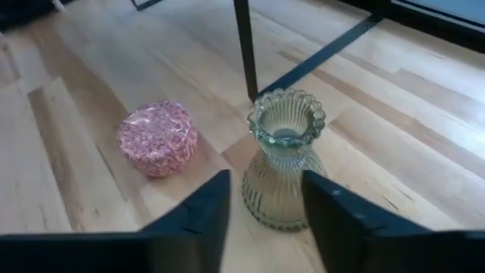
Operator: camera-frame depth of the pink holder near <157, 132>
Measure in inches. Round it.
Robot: 8
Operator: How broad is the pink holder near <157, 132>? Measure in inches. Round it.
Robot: 2
